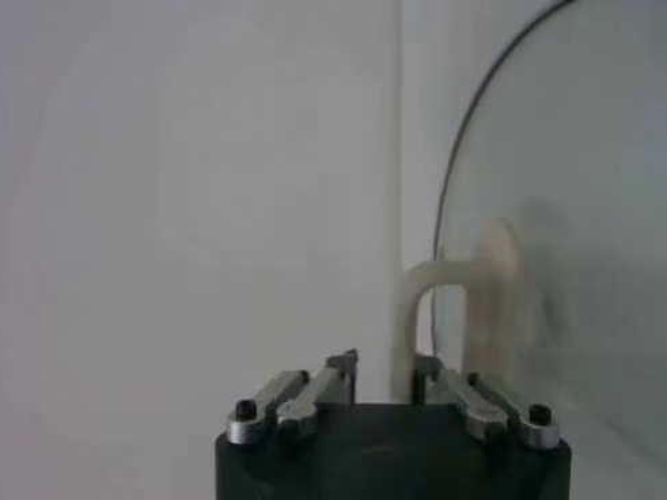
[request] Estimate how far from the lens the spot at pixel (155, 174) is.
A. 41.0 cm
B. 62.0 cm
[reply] A
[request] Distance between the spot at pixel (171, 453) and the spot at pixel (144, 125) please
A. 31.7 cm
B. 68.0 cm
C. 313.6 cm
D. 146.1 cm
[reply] A
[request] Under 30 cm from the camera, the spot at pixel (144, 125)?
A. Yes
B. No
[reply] B
